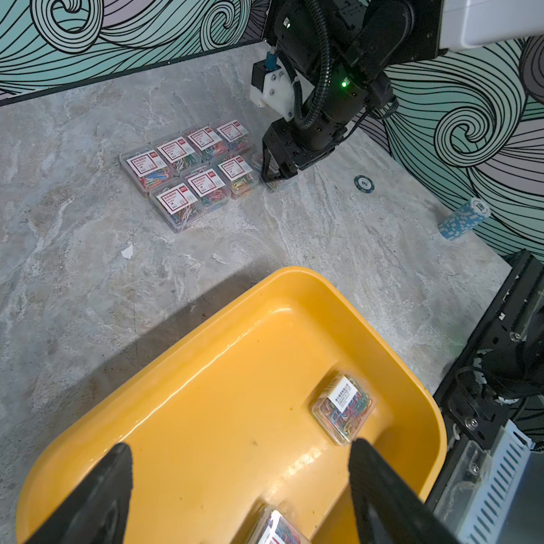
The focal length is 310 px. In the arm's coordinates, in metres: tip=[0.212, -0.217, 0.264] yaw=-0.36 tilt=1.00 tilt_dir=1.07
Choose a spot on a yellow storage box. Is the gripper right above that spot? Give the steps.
Yellow storage box: pixel (225, 415)
Spot straight below the gripper: (188, 460)
Offset right in the image ≈ 0.037 m
Offset up in the image ≈ 0.040 m
Image right, in the arm's axes = (cos(yaw), sin(yaw)) = (cos(-0.36), sin(-0.36)) = (0.936, -0.352)
Image up, in the arm's axes = (-sin(yaw), cos(yaw)) = (0.352, 0.936)
Move = offset right · image right + offset up · image up = 0.037 · (0.936, -0.352) + 0.040 · (0.352, 0.936) = (0.049, 0.024) m
Goal = tip + move = (0.212, -0.217) + (0.049, 0.024) = (0.261, -0.193) m
Length of the move = √(0.049² + 0.024²) = 0.055 m
Lined up (within 0.02 m)? 0.055 ≥ 0.02, so no
